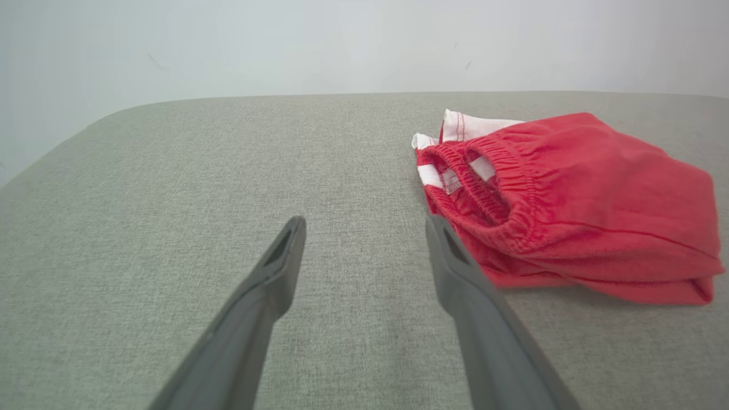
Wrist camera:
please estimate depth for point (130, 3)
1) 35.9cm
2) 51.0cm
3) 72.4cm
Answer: 2
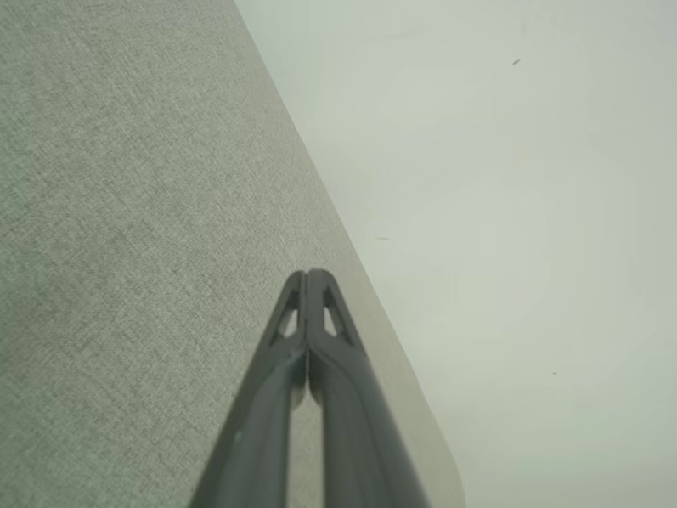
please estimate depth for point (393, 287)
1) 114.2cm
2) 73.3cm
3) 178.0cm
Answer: 2
